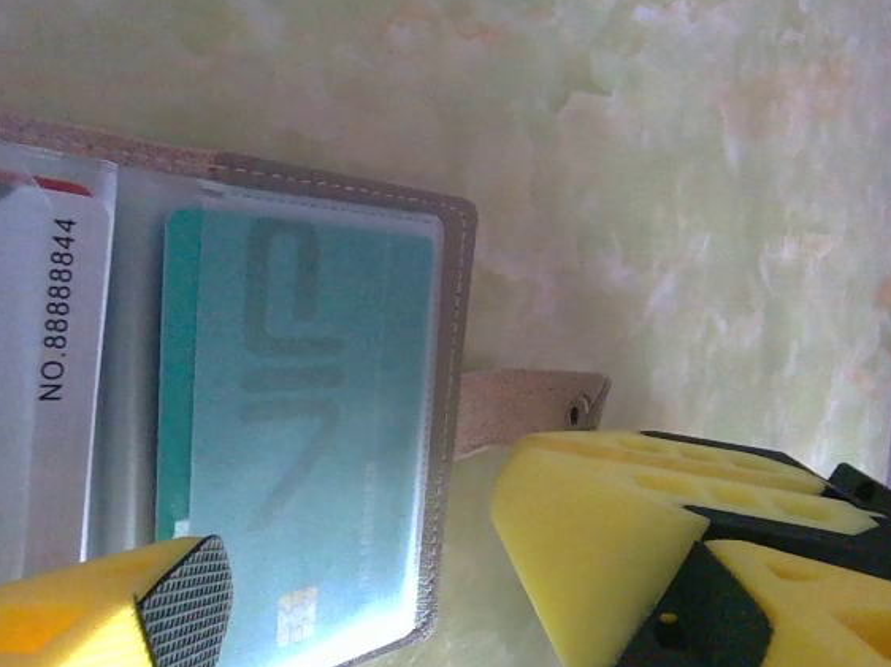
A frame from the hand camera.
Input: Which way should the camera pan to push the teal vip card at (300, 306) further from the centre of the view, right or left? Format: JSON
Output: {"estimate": "right"}
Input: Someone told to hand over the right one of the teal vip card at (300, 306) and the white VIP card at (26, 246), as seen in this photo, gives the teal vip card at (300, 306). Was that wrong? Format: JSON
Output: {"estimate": "no"}
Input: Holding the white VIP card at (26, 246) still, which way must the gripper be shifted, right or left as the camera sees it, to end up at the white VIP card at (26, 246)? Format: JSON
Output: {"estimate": "left"}
